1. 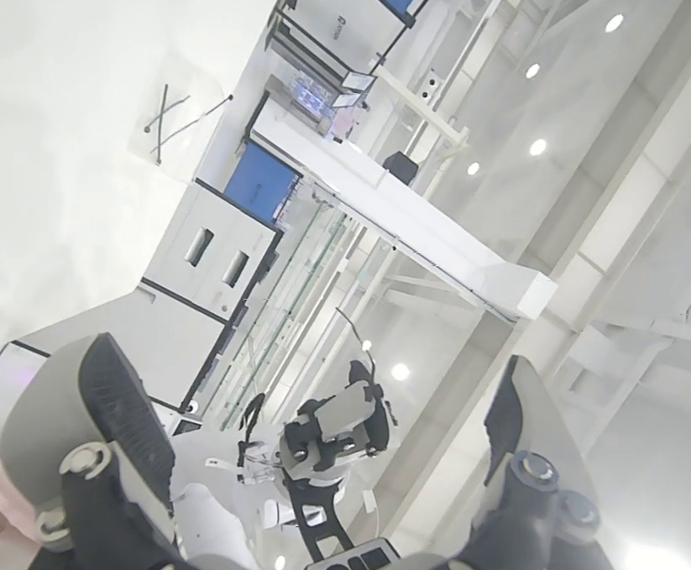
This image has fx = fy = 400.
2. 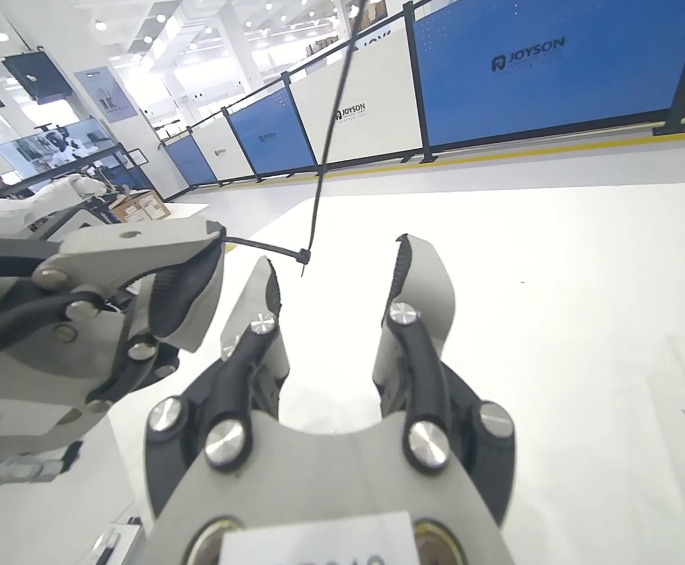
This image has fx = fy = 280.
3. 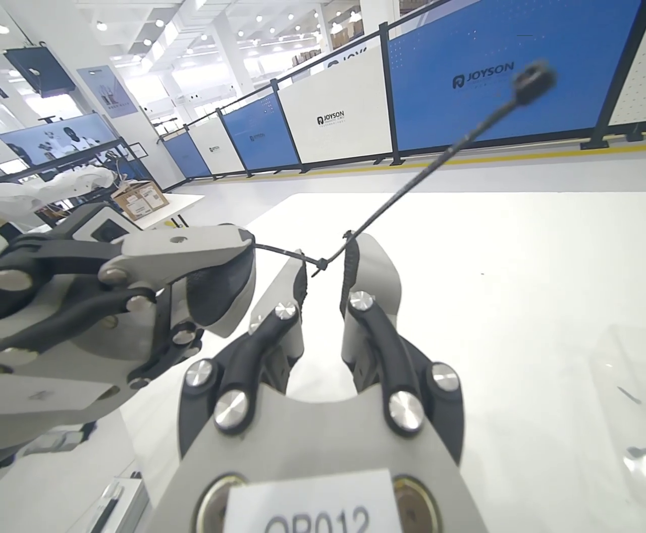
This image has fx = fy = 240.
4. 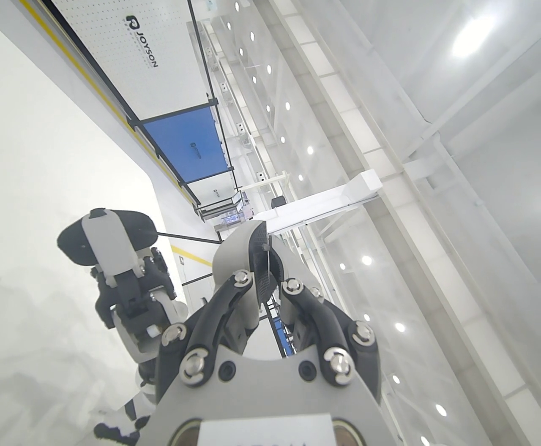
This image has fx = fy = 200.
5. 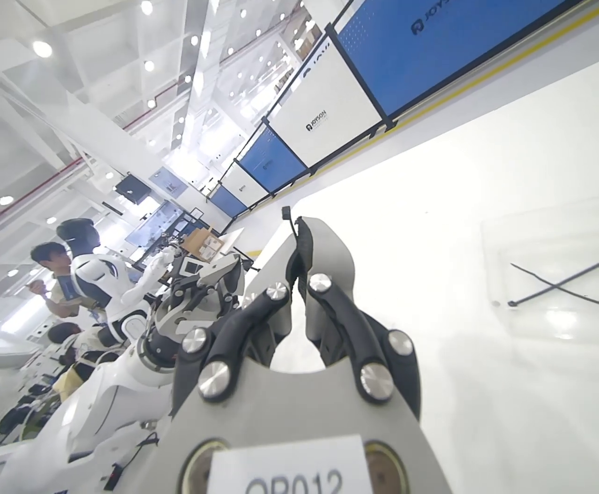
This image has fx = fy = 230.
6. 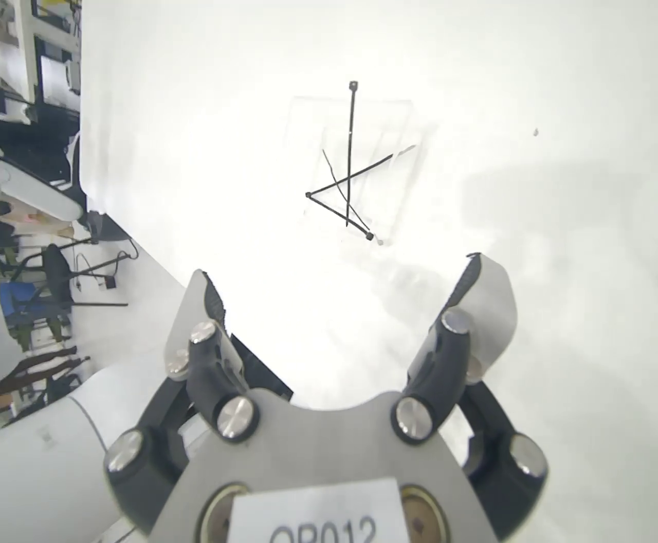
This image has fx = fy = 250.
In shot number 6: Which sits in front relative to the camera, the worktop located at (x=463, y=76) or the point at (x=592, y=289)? Between the worktop located at (x=463, y=76) and the point at (x=592, y=289), the lens is nearest to the point at (x=592, y=289).
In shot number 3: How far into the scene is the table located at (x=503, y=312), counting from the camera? Looking through the camera, the table located at (x=503, y=312) is about 0.24 metres away.
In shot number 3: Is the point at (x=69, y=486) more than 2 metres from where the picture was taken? No.
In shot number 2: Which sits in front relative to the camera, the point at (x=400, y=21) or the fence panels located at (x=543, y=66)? Looking at the point at (x=400, y=21) and the fence panels located at (x=543, y=66), the camera sits closer to the fence panels located at (x=543, y=66).
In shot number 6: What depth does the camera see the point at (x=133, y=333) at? Seen from the camera, the point at (x=133, y=333) lies at a depth of 2.39 metres.
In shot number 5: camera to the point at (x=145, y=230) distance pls The distance from the camera to the point at (x=145, y=230) is 4.26 metres.
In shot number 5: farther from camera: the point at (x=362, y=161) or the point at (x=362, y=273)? Of the point at (x=362, y=161) and the point at (x=362, y=273), the one with the larger depth is the point at (x=362, y=161).
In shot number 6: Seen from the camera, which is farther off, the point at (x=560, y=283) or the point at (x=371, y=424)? Ranking the point at (x=560, y=283) and the point at (x=371, y=424) by depth, the farther comes out as the point at (x=560, y=283).
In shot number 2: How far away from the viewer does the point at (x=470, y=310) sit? From where the picture was taken, the point at (x=470, y=310) is about 0.28 metres away.
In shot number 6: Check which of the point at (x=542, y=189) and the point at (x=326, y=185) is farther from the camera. Measured from the camera, the farther of the point at (x=542, y=189) and the point at (x=326, y=185) is the point at (x=326, y=185).
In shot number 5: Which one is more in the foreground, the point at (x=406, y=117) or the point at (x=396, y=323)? Of the two, the point at (x=406, y=117) and the point at (x=396, y=323), the one nearest the camera is the point at (x=396, y=323).
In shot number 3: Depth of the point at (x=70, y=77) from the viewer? The depth of the point at (x=70, y=77) is 3.31 metres.
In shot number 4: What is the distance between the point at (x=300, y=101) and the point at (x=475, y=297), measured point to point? The distance of the point at (x=300, y=101) from the point at (x=475, y=297) is about 4.18 metres.
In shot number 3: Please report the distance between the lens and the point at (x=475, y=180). The distance from the camera to the point at (x=475, y=180) is 1.65 metres.
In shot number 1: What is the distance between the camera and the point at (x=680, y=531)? The point at (x=680, y=531) is at a depth of 2.36 metres.
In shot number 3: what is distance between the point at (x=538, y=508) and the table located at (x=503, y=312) Measured in 3D, the distance from the point at (x=538, y=508) to the table located at (x=503, y=312) is 0.15 metres.
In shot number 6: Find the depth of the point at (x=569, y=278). The point at (x=569, y=278) has a depth from the camera of 0.13 metres.
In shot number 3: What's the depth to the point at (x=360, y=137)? Seen from the camera, the point at (x=360, y=137) lies at a depth of 2.45 metres.
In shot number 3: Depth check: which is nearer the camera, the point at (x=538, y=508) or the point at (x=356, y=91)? Weighing the point at (x=538, y=508) against the point at (x=356, y=91) for camera distance, the nearer is the point at (x=538, y=508).
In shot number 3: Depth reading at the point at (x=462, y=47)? The point at (x=462, y=47) is at a depth of 1.63 metres.
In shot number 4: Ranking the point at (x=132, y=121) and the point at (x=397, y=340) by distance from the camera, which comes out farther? Looking at the point at (x=132, y=121) and the point at (x=397, y=340), the one further back is the point at (x=397, y=340).
